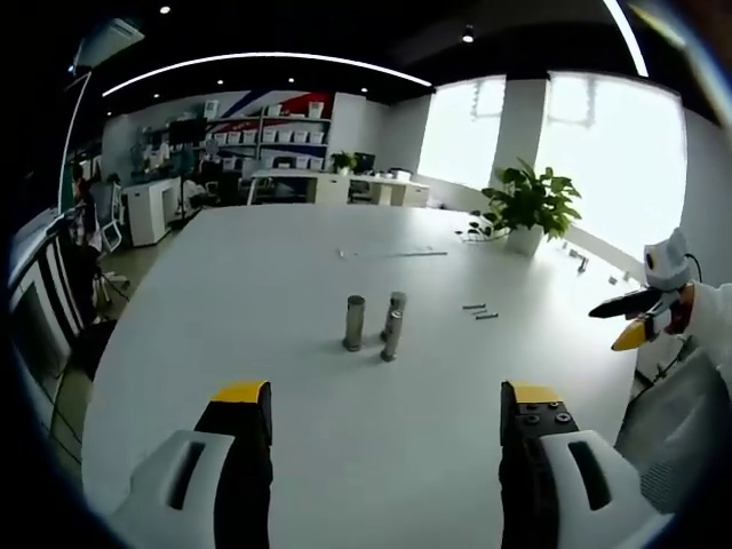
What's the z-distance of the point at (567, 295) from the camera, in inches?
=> 20.7 inches
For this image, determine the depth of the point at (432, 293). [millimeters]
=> 433 millimeters
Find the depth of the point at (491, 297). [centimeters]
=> 44.8 centimeters
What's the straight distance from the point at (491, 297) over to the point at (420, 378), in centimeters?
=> 27.3 centimeters
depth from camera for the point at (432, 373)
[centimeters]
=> 26.1 centimeters
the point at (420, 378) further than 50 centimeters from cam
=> no
